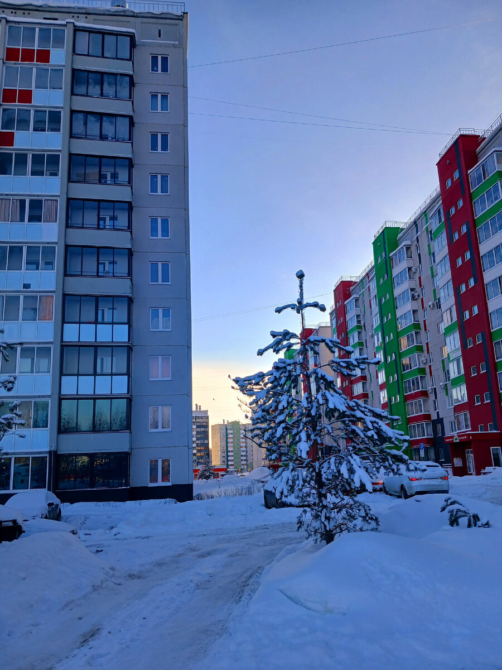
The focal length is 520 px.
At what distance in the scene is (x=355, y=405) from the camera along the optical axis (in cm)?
1008

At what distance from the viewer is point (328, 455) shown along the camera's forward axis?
33.3 feet

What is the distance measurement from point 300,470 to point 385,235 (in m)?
54.2

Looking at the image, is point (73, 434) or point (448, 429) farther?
point (448, 429)

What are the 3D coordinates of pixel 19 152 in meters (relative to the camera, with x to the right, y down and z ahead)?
(-13.94, -10.98, 31.42)

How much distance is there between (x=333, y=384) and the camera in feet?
34.3

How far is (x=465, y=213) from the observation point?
4112 centimetres

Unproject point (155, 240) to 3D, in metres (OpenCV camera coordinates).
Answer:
(-5.99, -5.92, 32.62)

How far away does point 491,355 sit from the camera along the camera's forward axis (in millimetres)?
38344

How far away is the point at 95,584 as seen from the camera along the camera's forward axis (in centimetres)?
974

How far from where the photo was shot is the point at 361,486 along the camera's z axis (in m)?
9.84

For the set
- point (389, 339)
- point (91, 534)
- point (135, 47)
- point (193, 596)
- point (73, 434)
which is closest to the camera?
point (193, 596)

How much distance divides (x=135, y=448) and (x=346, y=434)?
2175 centimetres

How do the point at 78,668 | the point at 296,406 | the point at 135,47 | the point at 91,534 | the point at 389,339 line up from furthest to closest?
the point at 389,339 → the point at 135,47 → the point at 91,534 → the point at 296,406 → the point at 78,668

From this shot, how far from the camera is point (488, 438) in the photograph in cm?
3753

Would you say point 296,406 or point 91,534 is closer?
point 296,406

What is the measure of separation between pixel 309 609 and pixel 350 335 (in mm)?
68046

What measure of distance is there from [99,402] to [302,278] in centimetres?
2069

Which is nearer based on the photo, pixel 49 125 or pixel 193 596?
pixel 193 596

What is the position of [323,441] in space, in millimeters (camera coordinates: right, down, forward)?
(1425, 2107, 10281)

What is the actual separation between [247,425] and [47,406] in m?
16.8

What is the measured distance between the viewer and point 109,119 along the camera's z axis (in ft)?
109

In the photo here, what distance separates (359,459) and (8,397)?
78.2ft
